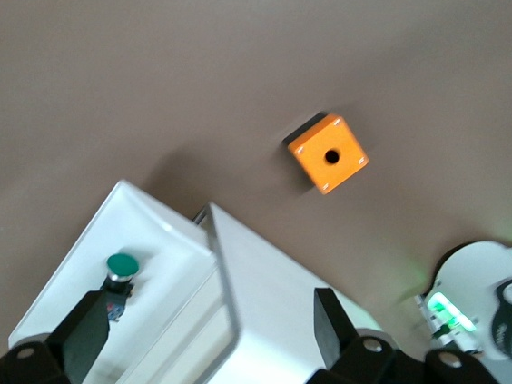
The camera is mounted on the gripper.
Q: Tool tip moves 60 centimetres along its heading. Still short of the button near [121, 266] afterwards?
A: no
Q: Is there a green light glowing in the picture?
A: Yes, a green light is glowing on the right side.
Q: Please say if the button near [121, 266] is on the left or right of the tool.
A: left
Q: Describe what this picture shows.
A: A robot's black gripper fingers are seen above a brownish surface with an orange and black box, an open white box with a green-topped button in it, and a round white device with a green light.
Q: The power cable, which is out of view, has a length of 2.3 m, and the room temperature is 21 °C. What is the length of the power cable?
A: The power cable is 2.3 m long.
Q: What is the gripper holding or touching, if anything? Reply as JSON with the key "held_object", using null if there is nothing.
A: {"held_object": null}
